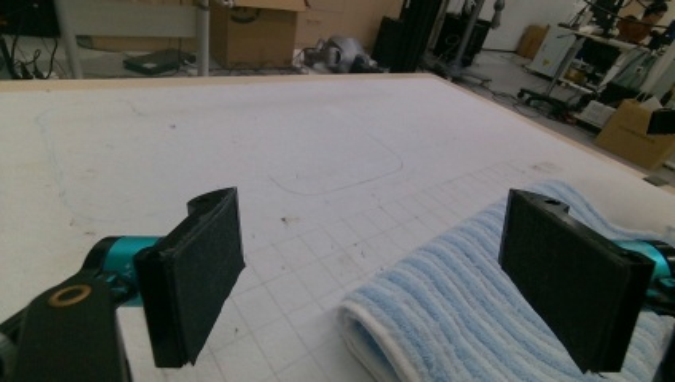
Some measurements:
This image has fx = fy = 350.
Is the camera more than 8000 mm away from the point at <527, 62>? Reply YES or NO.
NO
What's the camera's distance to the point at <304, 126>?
375 mm
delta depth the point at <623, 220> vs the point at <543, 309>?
278 mm
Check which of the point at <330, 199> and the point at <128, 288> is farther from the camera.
The point at <330, 199>
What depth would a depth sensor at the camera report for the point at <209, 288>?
77 mm
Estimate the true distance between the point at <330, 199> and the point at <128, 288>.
209 mm
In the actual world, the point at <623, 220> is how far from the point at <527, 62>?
4911 mm
